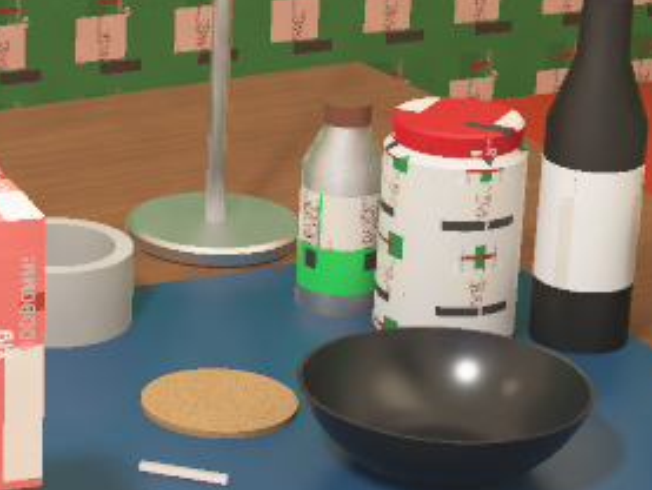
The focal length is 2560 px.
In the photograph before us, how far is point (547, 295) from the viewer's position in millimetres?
1562

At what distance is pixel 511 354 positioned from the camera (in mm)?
1453

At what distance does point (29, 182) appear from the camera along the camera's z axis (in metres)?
1.815

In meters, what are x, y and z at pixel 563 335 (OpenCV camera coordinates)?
(0.142, 0.054, 1.563)

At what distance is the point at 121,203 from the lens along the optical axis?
5.846 ft

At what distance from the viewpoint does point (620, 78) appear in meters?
1.519

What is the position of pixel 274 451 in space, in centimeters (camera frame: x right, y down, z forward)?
(-2.8, 11.3, 140.8)

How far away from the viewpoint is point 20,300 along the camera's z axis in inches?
44.24

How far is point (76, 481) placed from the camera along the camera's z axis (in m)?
1.357

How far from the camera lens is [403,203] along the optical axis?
5.007ft

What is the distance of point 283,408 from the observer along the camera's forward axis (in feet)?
4.767
